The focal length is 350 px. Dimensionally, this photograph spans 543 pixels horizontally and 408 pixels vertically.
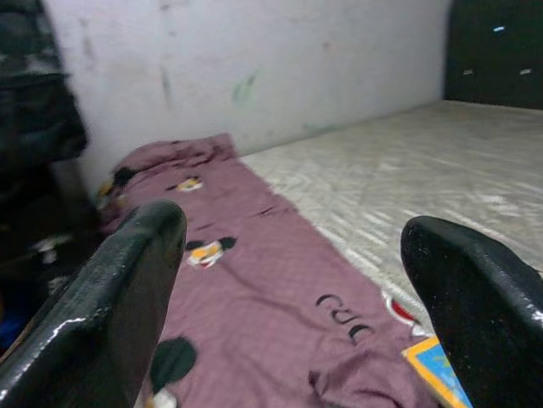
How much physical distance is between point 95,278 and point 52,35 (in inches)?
52.15

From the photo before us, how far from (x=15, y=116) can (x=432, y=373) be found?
999mm

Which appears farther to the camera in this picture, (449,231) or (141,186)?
(141,186)

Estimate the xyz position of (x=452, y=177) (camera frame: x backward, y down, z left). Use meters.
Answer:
(-1.016, -0.079, -0.529)

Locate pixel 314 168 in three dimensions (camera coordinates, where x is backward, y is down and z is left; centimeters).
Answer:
(-124.4, -12.6, -15.3)

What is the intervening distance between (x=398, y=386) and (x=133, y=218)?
0.415 m

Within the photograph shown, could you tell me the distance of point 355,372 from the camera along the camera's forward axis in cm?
41.4

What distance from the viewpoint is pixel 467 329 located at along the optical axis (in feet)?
0.241

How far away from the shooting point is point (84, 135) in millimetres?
974

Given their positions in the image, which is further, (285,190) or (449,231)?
(285,190)

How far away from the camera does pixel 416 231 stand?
0.306 feet

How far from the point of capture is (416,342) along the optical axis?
49.9cm

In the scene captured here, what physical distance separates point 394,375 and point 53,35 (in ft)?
4.246

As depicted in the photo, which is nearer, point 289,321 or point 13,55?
point 289,321

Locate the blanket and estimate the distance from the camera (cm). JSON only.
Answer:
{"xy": [255, 283], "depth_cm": 67.5}

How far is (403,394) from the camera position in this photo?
39.0cm

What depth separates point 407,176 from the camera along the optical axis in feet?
3.505

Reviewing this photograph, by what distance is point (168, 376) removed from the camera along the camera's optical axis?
1.697 ft
